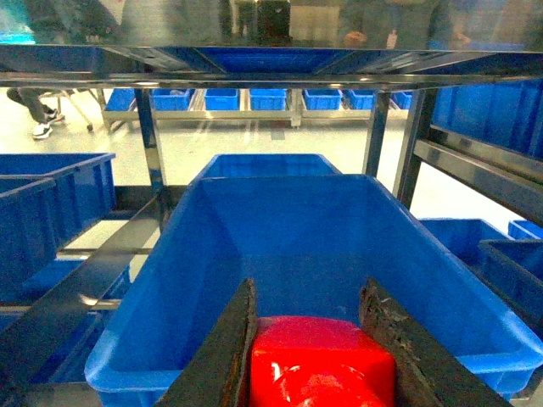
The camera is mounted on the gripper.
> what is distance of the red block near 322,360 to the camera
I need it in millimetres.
71 millimetres.
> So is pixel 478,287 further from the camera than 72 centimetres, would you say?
No.
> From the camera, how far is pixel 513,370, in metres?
0.234 metres.
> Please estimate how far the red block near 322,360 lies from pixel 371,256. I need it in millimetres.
557 millimetres.
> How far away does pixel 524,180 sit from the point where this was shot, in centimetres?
62.2 centimetres.
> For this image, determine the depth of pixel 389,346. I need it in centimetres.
7.5 centimetres.
